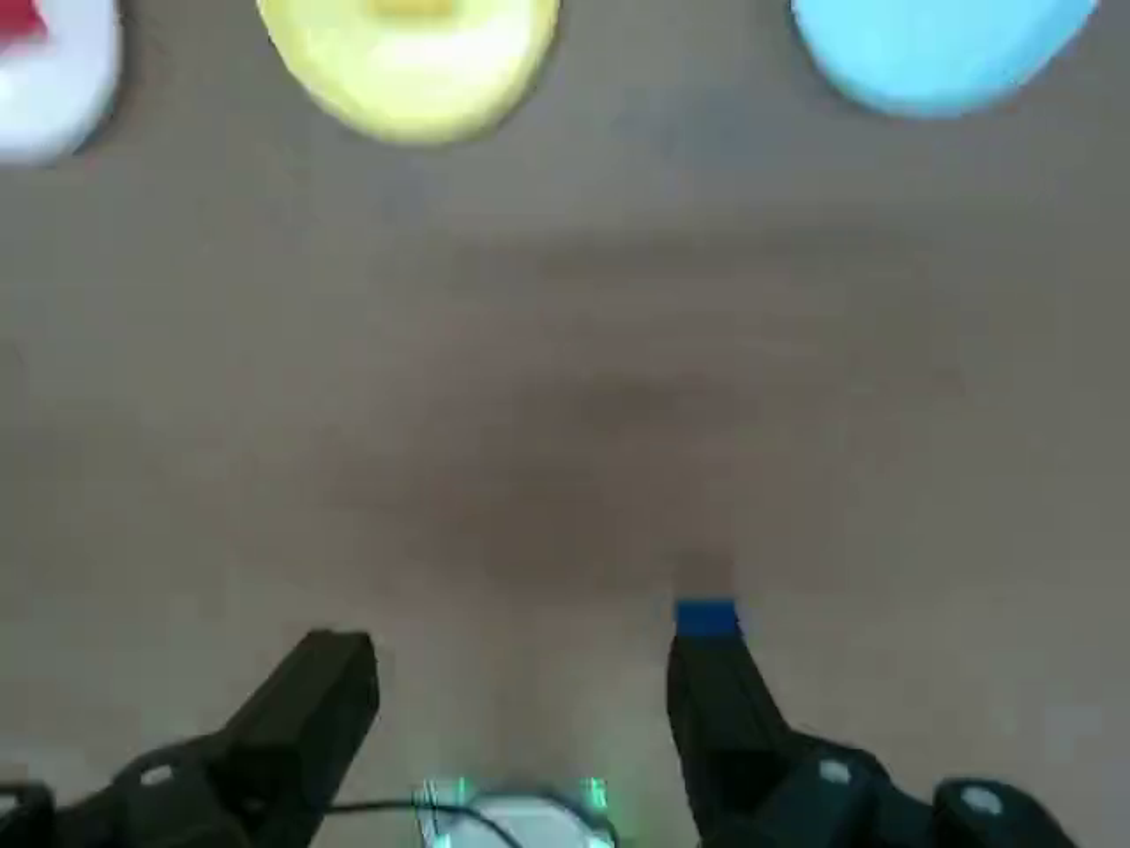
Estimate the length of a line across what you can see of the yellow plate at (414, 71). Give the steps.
Real size ~ 15.3 cm
Edge pixels: (290, 72), (535, 72)
Size in the image = 535 - 290 = 245 px
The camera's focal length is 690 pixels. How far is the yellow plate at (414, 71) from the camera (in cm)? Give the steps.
Distance from the camera = focal length * real size / size in the image = 690 * 15.3 / 245 = 43.1 cm
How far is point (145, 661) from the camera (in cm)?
64.2
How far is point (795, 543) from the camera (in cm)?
55.8
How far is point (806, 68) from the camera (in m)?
0.42
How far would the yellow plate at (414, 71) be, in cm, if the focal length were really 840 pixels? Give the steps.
Distance from the camera = focal length * real size / size in the image = 840 * 15.3 / 245 = 52.5 cm
